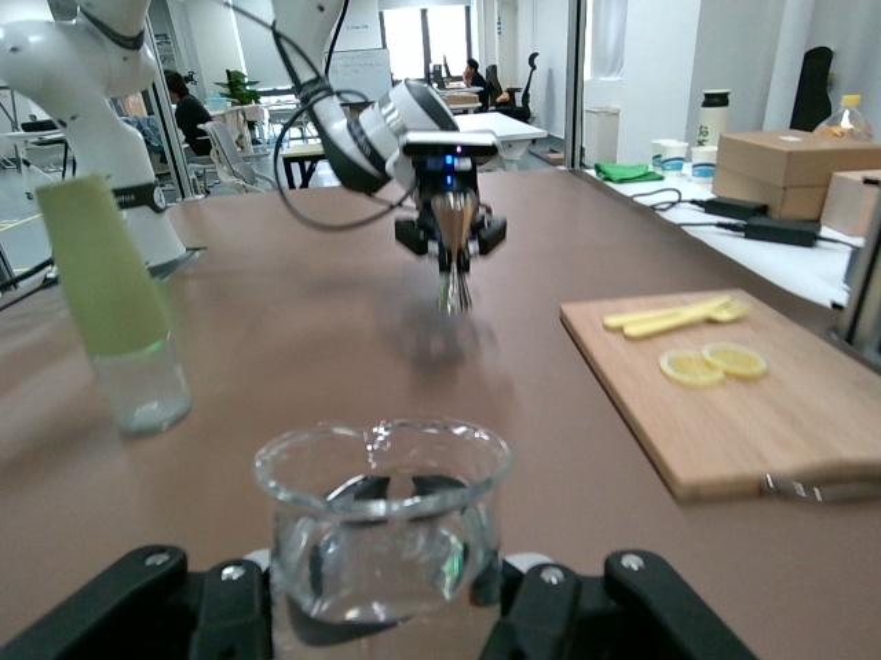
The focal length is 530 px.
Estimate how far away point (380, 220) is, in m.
1.182
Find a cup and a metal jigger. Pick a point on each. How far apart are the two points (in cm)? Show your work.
Cup: pixel (387, 569), depth ~ 9.1 cm
Metal jigger: pixel (454, 209), depth ~ 51.2 cm
Difference across the image ~ 16.0 cm
Depth difference = 51.2 - 9.1 = 42.1 cm
Distance = sqrt(difference across the image**2 + depth difference**2) = sqrt(16.0**2 + 42.1**2) = 45.0 cm
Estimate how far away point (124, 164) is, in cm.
87.7
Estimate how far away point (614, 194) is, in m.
1.274
